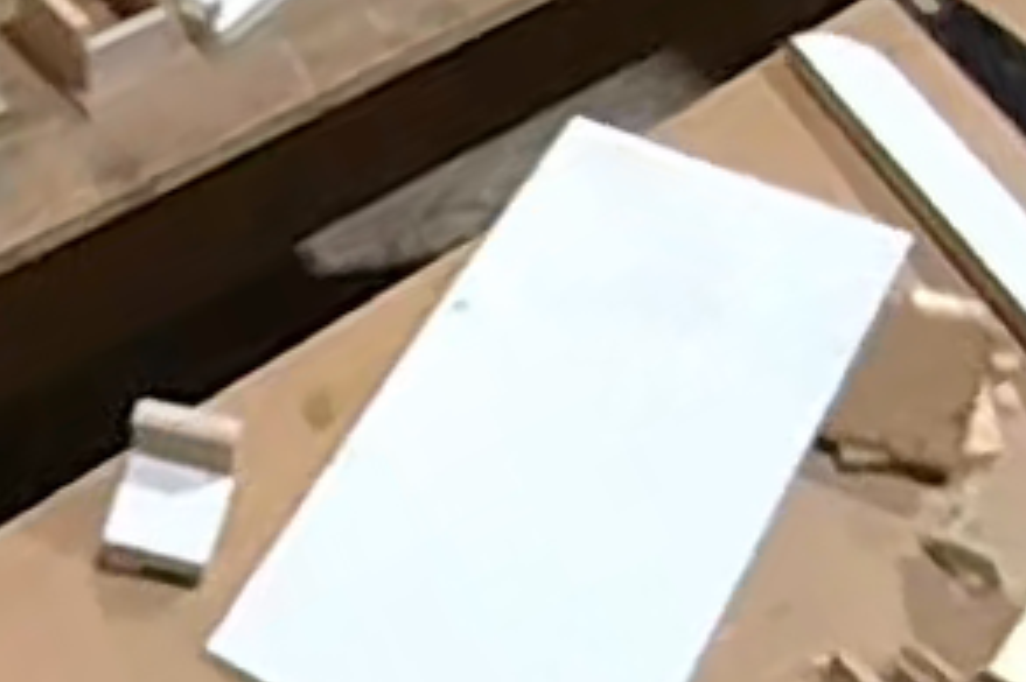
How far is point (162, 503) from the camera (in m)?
0.867
